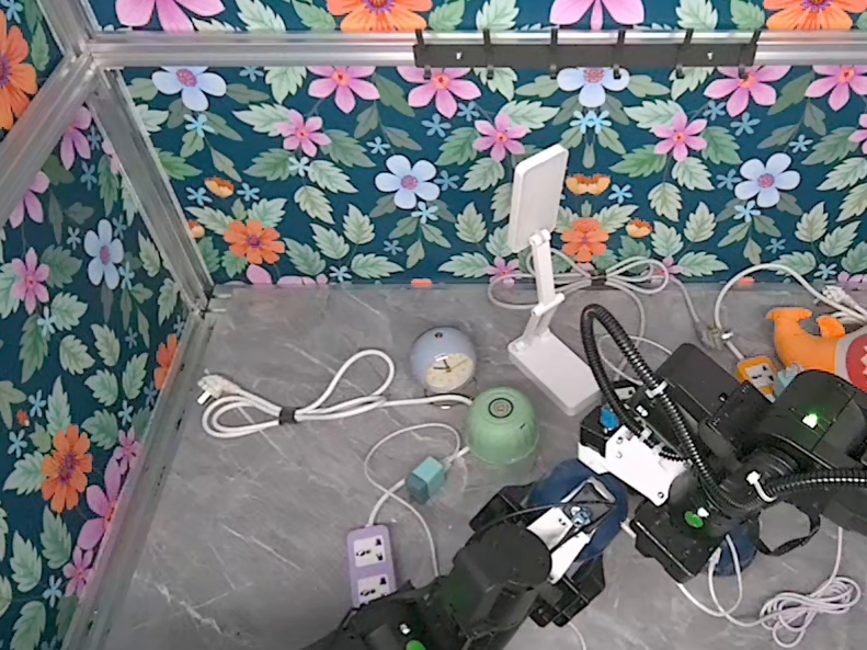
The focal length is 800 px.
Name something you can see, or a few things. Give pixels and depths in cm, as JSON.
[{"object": "white purple strip cord", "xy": [362, 379], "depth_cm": 111.5}, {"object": "white power strip cord", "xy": [841, 303], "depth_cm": 118.3}]
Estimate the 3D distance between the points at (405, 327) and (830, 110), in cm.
65.6
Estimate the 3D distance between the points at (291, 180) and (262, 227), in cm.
10.9
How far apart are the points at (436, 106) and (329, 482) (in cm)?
49.9
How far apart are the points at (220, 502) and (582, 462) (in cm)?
54.2
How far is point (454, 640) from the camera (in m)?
0.60
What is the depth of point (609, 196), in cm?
114.4
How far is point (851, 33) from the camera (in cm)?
95.2
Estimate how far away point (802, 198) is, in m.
1.14
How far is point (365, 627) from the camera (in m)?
0.58
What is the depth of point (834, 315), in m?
1.16
